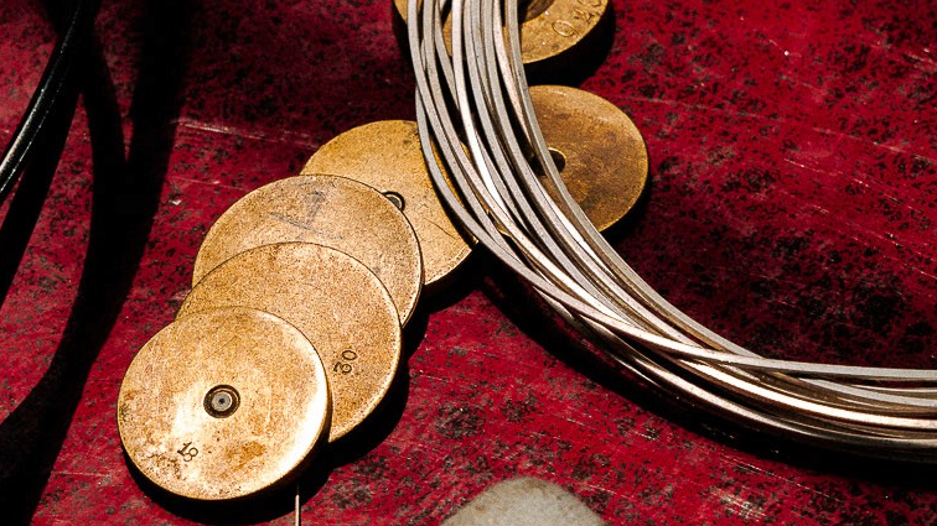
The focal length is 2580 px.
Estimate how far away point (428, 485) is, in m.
0.308
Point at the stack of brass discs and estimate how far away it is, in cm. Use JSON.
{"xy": [351, 266], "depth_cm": 31.1}
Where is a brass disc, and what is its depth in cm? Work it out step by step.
Position in the image: (326, 227)
Endpoints: (222, 213), (418, 246)
Size in pixels = √((418 − 222)² + (246 − 213)²) = 199 px
True size ≈ 2.5 cm
Depth = focal length × true size ÷ size in pixels = 2580 × 2.5 ÷ 199 = 32.4 cm
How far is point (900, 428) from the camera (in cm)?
30.0
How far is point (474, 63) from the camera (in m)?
0.319
